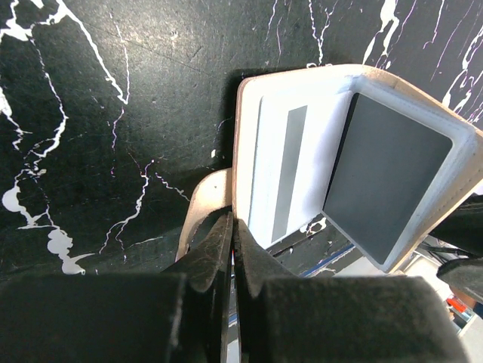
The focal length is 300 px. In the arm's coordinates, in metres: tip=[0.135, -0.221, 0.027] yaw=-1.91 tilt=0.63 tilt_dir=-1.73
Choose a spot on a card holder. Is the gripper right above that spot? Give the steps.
Card holder: pixel (272, 136)
Where the gripper would land: (223, 211)
Offset right in the image ≈ 0.026 m
Offset up in the image ≈ 0.038 m
Image right, in the arm's axes = (cos(yaw), sin(yaw)) = (cos(-1.91), sin(-1.91)) = (-0.333, -0.943)
Image up, in the arm's axes = (-sin(yaw), cos(yaw)) = (0.943, -0.333)
Move = offset right × image right + offset up × image up = 0.026 × (-0.333, -0.943) + 0.038 × (0.943, -0.333) = (0.027, -0.037) m
Goal = tip + move = (0.135, -0.221) + (0.027, -0.037) = (0.162, -0.258) m
Distance to move = √(0.027² + (-0.037)²) = 0.046 m
Lined up (within 0.02 m)? 0.046 ≥ 0.02, so no
